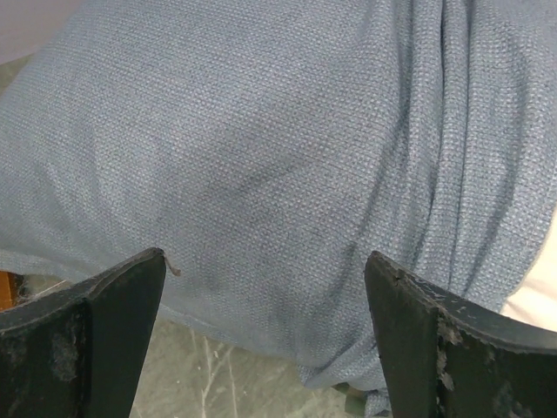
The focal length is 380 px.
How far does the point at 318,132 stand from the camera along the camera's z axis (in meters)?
0.194

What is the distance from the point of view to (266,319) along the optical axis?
0.737 feet

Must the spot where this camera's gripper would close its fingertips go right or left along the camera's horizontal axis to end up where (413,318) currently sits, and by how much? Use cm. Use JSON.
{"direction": "right", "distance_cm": 4.1}

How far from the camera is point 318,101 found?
0.197 meters

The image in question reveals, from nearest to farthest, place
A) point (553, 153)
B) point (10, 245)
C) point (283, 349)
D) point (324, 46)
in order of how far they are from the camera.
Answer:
point (553, 153) < point (324, 46) < point (283, 349) < point (10, 245)

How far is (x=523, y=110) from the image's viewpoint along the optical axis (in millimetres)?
185

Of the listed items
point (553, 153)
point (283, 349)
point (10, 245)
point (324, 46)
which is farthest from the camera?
point (10, 245)

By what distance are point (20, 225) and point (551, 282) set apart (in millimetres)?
343

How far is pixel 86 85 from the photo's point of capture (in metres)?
0.239

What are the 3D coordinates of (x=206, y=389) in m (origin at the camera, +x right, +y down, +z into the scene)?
(-0.068, 0.172, 0.356)

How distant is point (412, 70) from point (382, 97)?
22 mm

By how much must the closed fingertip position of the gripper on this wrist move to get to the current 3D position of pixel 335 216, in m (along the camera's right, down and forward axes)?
(0.035, -0.015, 0.043)

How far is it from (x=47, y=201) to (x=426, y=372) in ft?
0.861

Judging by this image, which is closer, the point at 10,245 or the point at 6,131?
the point at 6,131

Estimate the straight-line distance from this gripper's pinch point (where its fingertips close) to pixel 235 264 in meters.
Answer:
0.069

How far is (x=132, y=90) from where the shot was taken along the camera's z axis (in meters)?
0.227

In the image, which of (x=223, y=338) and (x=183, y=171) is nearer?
(x=183, y=171)

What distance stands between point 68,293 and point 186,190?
0.123 metres

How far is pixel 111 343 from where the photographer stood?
10.2cm

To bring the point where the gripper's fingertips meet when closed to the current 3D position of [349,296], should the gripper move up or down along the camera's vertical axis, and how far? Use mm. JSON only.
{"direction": "down", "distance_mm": 28}

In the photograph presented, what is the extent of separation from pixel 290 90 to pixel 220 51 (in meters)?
0.050

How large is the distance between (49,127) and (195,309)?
155mm

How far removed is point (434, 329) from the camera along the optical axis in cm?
8.3

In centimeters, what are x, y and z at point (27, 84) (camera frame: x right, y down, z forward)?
(-17.9, -8.8, 26.6)

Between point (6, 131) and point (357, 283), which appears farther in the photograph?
point (6, 131)

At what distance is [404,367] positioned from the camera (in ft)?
0.335

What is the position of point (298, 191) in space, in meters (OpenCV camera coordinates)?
(0.011, -0.009, 0.195)
